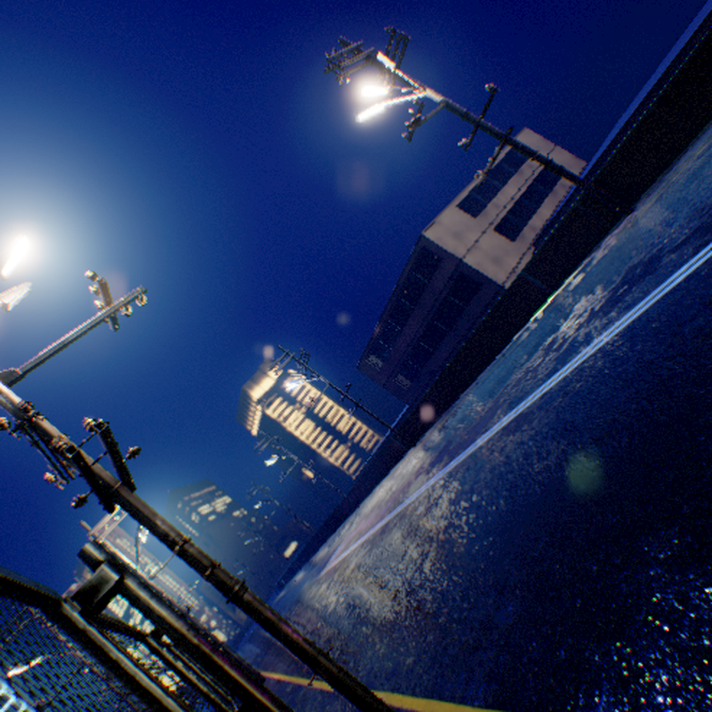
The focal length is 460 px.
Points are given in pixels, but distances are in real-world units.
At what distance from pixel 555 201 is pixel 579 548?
3710 cm

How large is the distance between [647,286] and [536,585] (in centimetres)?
522

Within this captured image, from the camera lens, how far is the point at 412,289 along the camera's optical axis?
112 ft

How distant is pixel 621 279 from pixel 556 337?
7.01 feet

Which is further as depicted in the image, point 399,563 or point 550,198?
point 550,198

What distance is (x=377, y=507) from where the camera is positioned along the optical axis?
21.9 meters

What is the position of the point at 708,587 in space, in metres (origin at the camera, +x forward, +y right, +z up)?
(2.61, 1.97, -1.30)

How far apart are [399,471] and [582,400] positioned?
61.0ft

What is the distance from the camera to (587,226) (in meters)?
14.2

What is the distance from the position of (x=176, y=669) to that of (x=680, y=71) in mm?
14572

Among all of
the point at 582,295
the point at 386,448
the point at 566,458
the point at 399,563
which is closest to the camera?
the point at 566,458

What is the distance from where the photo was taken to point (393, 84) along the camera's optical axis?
14.5 m

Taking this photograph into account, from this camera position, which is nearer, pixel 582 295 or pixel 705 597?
pixel 705 597

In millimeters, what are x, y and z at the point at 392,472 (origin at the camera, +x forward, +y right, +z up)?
(27885, 2166, -7177)

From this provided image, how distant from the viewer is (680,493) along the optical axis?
336 cm

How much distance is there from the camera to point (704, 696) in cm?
220

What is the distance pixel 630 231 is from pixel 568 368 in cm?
527

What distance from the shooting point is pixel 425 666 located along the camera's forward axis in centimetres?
518

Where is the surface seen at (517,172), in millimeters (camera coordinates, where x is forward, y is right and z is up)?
(37120, 12452, 14076)

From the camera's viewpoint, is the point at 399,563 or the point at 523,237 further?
the point at 523,237

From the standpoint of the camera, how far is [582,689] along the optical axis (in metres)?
2.89

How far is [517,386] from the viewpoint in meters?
11.2

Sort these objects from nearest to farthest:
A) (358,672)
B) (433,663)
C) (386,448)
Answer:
1. (433,663)
2. (358,672)
3. (386,448)
